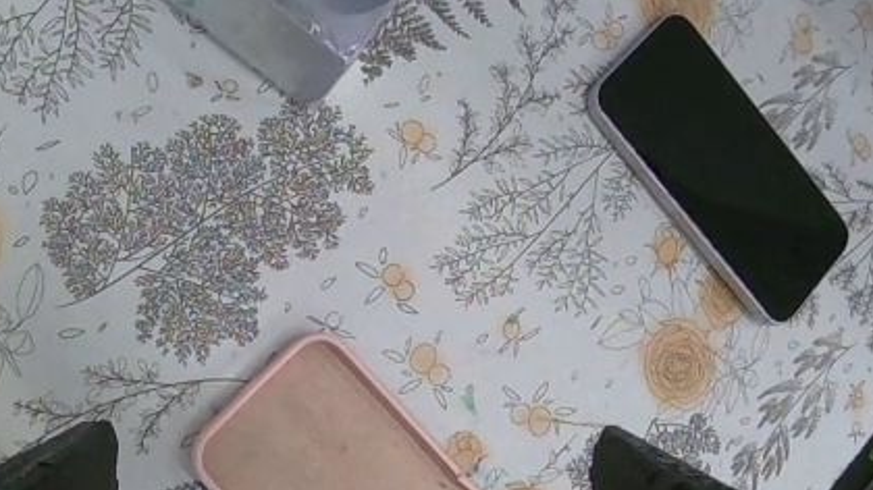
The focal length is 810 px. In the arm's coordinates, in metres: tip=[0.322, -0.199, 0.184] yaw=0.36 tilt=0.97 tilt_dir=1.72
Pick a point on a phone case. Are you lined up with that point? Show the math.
Phone case: pixel (316, 459)
Going straight down, the gripper lands at: (222, 419)
Error right in the image ≈ 0.039 m
Error up in the image ≈ -0.017 m
Image right, in the arm's axes = (cos(yaw), sin(yaw)) = (cos(0.36), sin(0.36)) = (0.936, 0.352)
Image up, in the arm's axes = (-sin(yaw), cos(yaw)) = (-0.352, 0.936)
Move = error right × image right + error up × image up = 0.039 × (0.936, 0.352) + (-0.017) × (-0.352, 0.936) = (0.042, -0.002) m
Target = tip + move = (0.322, -0.199) + (0.042, -0.002) = (0.364, -0.201) m
Distance to move = √(0.042² + (-0.002)²) = 0.042 m
Lined up (within 0.02 m)? 0.042 ≥ 0.02, so no
